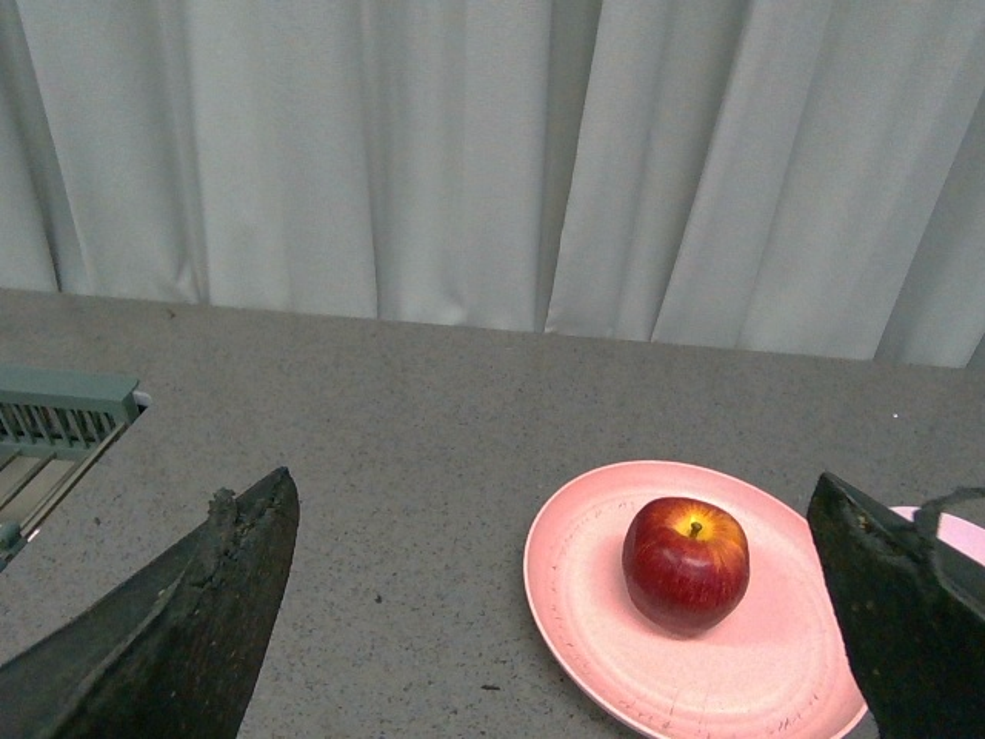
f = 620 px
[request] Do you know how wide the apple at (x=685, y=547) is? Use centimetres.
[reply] About 7.4cm
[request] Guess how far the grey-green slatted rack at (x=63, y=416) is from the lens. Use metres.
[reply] About 0.602m
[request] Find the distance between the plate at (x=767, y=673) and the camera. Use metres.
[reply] About 0.373m
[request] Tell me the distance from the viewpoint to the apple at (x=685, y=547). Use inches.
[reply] About 14.3in
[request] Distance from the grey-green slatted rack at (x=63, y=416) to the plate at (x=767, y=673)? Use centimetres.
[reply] About 65.1cm
